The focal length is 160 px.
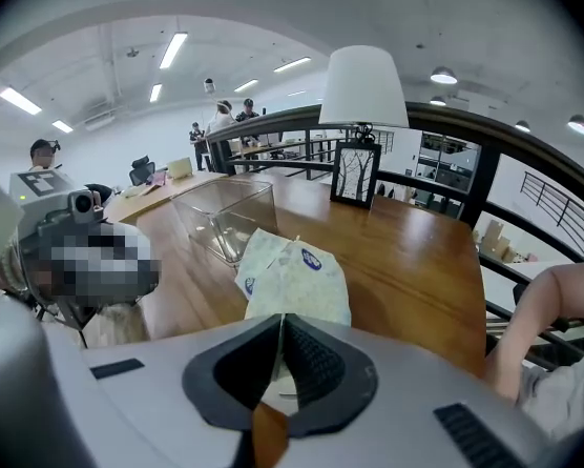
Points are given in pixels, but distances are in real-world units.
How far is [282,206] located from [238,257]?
0.680 feet

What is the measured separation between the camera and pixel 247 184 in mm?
309

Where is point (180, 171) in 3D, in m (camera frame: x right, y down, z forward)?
(-0.784, -0.446, 0.934)

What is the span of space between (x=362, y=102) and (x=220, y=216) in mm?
328

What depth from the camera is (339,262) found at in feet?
0.783

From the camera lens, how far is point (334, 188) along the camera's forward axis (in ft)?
1.310

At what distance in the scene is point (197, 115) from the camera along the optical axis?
414.7 centimetres

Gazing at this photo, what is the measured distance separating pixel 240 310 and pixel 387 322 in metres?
0.178

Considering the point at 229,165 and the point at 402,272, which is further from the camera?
the point at 229,165

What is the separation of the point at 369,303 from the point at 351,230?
0.158 m

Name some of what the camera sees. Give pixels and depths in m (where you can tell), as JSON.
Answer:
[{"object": "pack", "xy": [290, 281]}, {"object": "holder", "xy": [227, 218], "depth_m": 0.220}, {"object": "white lamp", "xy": [366, 85]}]

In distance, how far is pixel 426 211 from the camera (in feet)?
1.155

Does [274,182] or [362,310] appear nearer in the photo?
[362,310]

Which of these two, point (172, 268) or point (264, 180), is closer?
point (172, 268)

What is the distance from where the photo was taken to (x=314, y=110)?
493mm

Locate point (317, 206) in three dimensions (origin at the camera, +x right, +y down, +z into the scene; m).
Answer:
(0.066, -0.070, 0.401)

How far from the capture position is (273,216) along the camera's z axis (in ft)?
0.973

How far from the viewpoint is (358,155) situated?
0.335 m
